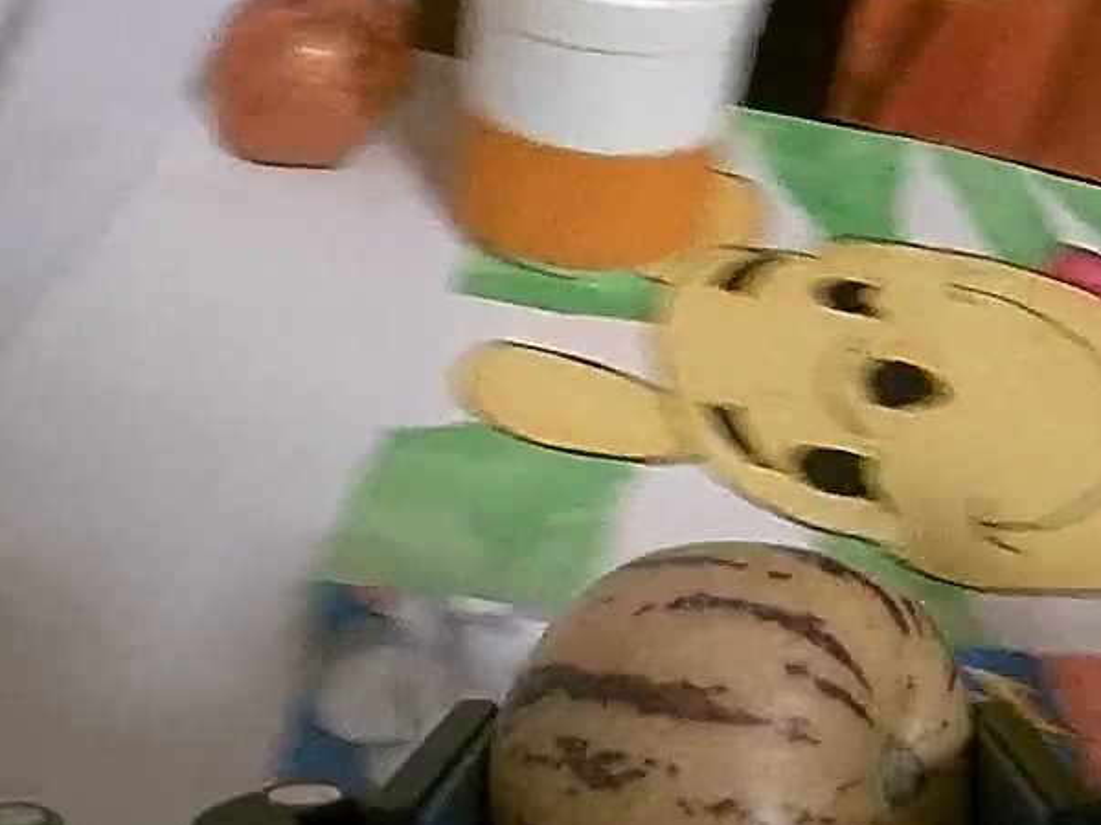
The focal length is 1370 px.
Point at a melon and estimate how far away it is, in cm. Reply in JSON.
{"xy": [734, 772], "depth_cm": 12.2}
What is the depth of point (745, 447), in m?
0.353
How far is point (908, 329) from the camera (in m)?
0.405
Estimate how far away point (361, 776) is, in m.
0.249
